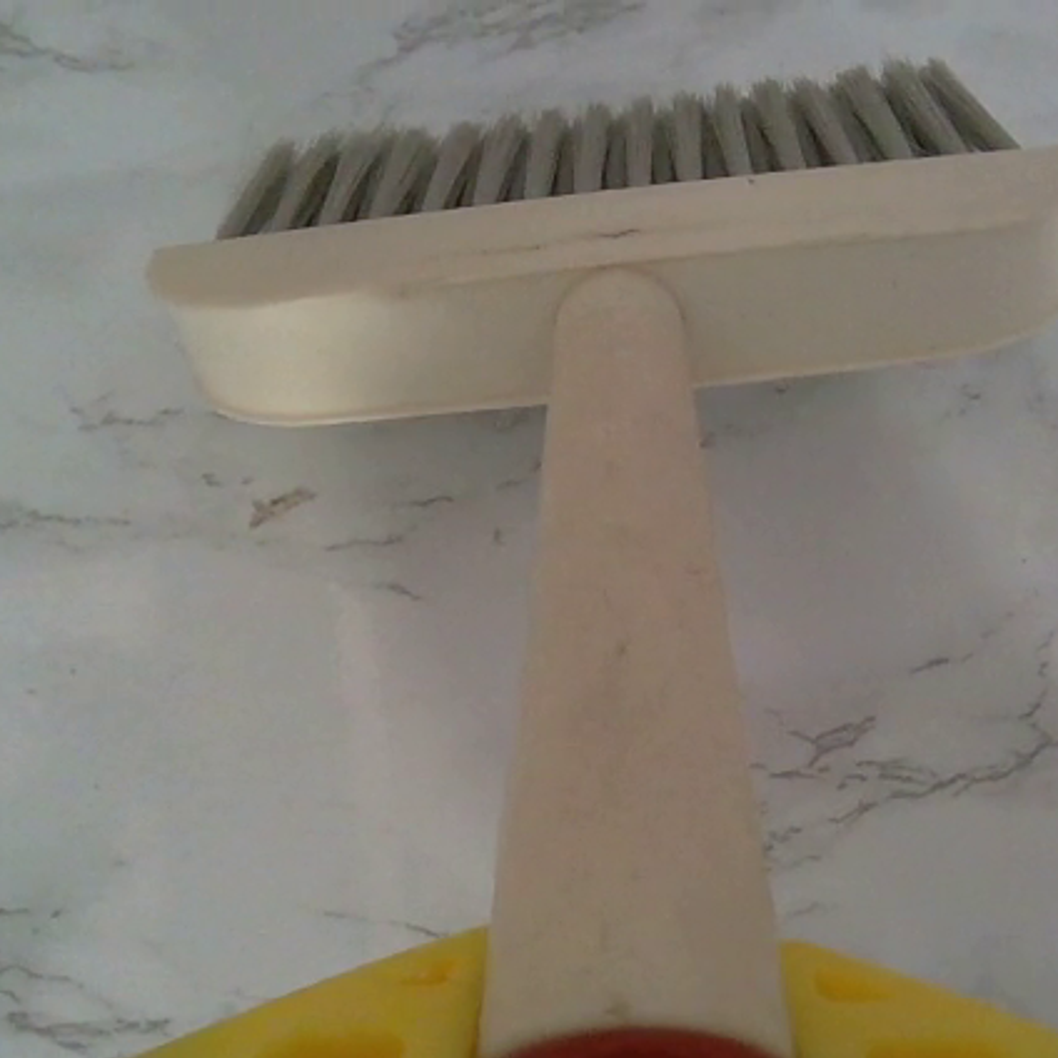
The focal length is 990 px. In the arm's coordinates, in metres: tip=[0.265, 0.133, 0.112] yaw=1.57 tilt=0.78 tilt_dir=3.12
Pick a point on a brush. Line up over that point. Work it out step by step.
Brush: pixel (625, 278)
Going straight down, the gripper lands at: (642, 986)
Gap right in the picture ~ -0.002 m
Gap up in the picture ~ 0.100 m
Picture right, in the arm's axes = (cos(yaw), sin(yaw)) = (cos(1.57), sin(1.57)) = (0.001, 1.000)
Picture up, in the arm's axes = (-sin(yaw), cos(yaw)) = (-1.000, 0.001)
Move = gap right * picture right + gap up * picture up = -0.002 * (0.001, 1.000) + 0.100 * (-1.000, 0.001) = (-0.100, -0.002) m
New position = tip + move = (0.265, 0.133) + (-0.100, -0.002) = (0.165, 0.131) m
Distance to move = sqrt((-0.100)**2 + (-0.002)**2) = 0.100 m
Lined up before the move (within 0.02 m)? 0.100 >= 0.02, so no
